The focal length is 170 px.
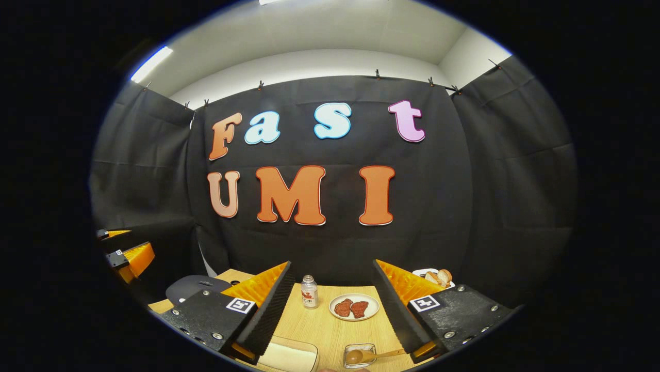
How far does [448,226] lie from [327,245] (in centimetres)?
63.6

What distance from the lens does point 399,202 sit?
0.717m

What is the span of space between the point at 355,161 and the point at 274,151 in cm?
40.1

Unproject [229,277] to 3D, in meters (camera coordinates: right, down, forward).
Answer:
(-0.563, 0.551, 0.661)

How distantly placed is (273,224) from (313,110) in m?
0.684

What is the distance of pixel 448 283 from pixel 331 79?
121.6 centimetres

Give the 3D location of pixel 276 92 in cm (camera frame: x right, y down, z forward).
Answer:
(-31.9, -64.0, 77.0)

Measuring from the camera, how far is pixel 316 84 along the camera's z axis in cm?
77.1

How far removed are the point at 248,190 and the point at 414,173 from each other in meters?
0.831

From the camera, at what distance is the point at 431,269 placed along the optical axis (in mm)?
479

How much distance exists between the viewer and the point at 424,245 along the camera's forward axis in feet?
2.264

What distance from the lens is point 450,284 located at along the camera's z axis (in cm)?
35.9

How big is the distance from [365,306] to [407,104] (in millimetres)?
1114

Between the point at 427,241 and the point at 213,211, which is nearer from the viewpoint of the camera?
the point at 427,241

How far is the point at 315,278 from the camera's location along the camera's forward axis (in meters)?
0.747

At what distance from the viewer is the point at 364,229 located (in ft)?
2.393

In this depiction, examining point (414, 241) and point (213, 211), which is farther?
point (213, 211)

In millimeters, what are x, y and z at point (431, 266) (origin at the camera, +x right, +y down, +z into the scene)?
(541, 473, 676)

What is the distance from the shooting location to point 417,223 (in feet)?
2.303

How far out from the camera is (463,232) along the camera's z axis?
0.660m
